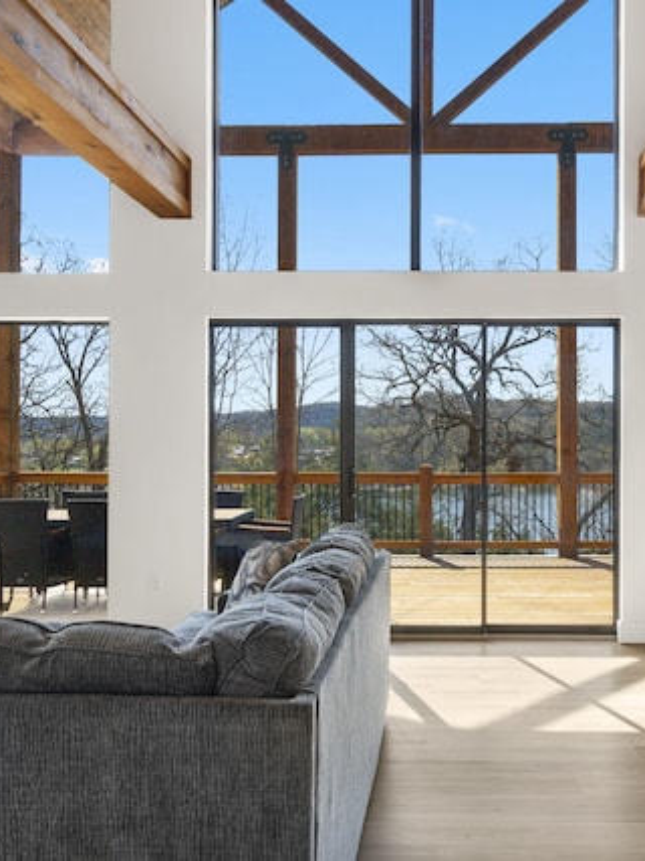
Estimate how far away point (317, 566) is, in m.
2.674
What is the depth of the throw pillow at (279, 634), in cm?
170.4
